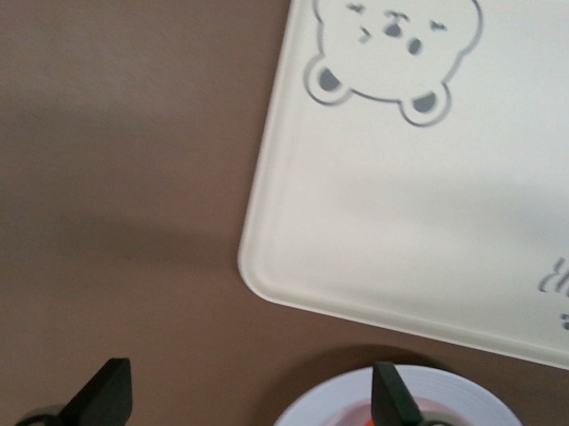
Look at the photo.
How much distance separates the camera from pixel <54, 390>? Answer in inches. 14 in.
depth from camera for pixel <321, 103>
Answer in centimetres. 30 cm.
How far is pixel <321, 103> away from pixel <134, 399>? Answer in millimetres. 301 mm.
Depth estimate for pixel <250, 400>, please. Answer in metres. 0.35 m.
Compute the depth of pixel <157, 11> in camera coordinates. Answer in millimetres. 296 mm.
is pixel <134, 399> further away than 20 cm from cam Yes.
